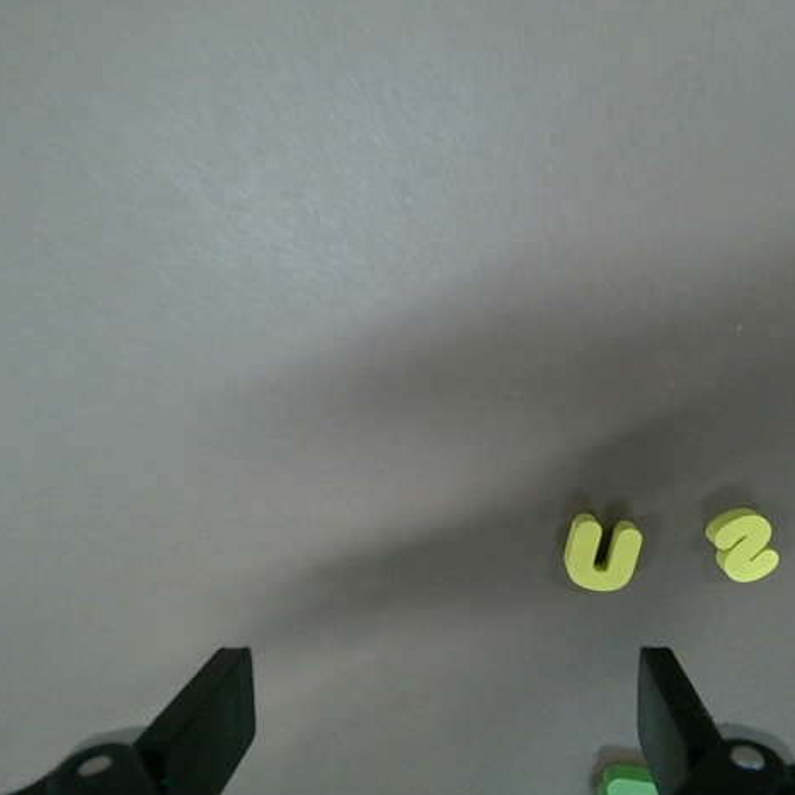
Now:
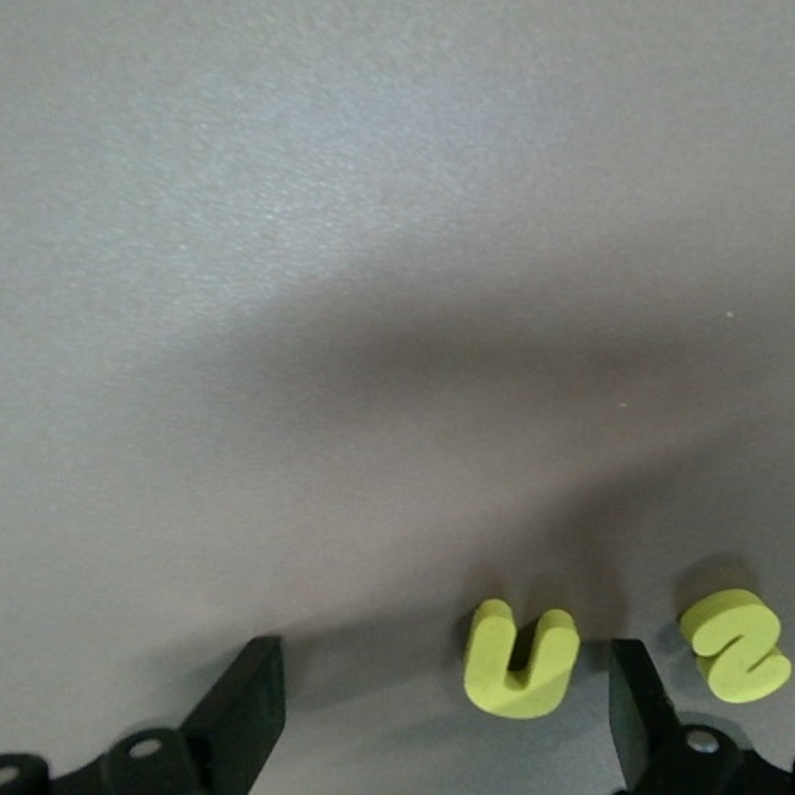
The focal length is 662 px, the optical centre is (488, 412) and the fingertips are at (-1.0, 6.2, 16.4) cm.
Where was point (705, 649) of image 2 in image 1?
[722, 545]
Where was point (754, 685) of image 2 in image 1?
[754, 569]
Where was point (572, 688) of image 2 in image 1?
[637, 571]
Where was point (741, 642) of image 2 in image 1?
[745, 540]
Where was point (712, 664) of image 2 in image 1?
[726, 555]
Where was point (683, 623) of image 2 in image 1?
[708, 530]
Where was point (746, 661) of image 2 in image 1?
[749, 553]
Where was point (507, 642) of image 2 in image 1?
[595, 540]
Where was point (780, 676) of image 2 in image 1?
[771, 564]
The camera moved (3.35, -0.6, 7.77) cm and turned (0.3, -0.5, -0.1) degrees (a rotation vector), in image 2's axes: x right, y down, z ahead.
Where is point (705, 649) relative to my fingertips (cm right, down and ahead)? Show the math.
In image 1: (722, 545)
Lens distortion: small
Corrected for the turn = (722, 545) rotated by (-0.3, 0.5, 0.1) degrees = (729, 549)
Disparity in y = 549 - 649 = -100 px
Pixels from centre = 549 - 412 = 137 px
Depth = (focal length · move down - pixels from centre · move ahead) / disparity = (662 · (-0.6) - 137 · 7.77) / (-100) = (-397.2 - 1064.49) / (-100) = -1461.69 / (-100) = 14.6 cm
Right of the camera = (x - centre x) · depth / focal length = (705 - 488) · 14.6 / 662 = 4.8 cm
Down from the camera = (y - centre y) · depth / focal length = (649 - 412) · 14.6 / 662 = 5.2 cm
Offset = (right, down, depth) - fingertips = (4.8, 5.2, 14.6) - (-1.0, 6.2, 16.4) = (5.8, -1.0, -1.8) cm
If I closed now, would that point be between the fingertips? no
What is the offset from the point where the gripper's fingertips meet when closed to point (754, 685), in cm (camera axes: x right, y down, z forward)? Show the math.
In image 1: (754, 569)
Lens distortion: small
Corrected for the turn = (754, 569) rotated by (-0.3, 0.5, 0.1) degrees = (761, 574)
Disparity in y = 574 - 685 = -111 px
Pixels from centre = 574 - 412 = 162 px
Depth = (focal length · move down - pixels from centre · move ahead) / disparity = (662 · (-0.6) - 162 · 7.77) / (-111) = (-397.2 - 1258.74) / (-111) = -1655.94 / (-111) = 14.9 cm
Right of the camera = (x - centre x) · depth / focal length = (754 - 488) · 14.9 / 662 = 6.0 cm
Down from the camera = (y - centre y) · depth / focal length = (685 - 412) · 14.9 / 662 = 6.1 cm
Offset = (right, down, depth) - fingertips = (6.0, 6.1, 14.9) - (-1.0, 6.2, 16.4) = (7.0, -0.1, -1.5) cm
If I closed now, would that point be between the fingertips? no
